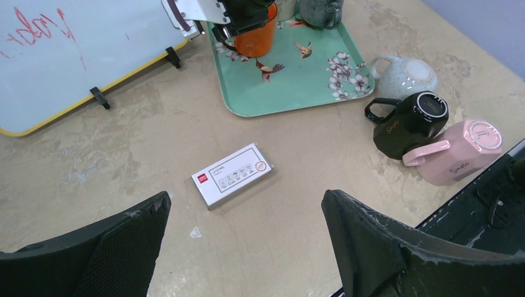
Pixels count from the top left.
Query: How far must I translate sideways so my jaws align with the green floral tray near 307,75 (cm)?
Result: Best guess: 9.2 centimetres right.
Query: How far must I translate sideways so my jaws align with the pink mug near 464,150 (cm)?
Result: Best guess: 29.8 centimetres right.
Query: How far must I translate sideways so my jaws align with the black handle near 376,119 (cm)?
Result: Best guess: 21.3 centimetres right.
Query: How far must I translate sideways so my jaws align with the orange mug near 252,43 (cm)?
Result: Best guess: 2.0 centimetres left.
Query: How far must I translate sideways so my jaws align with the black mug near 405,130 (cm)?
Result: Best guess: 22.8 centimetres right.
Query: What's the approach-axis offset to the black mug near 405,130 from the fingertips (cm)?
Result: The black mug near 405,130: 22.5 centimetres.
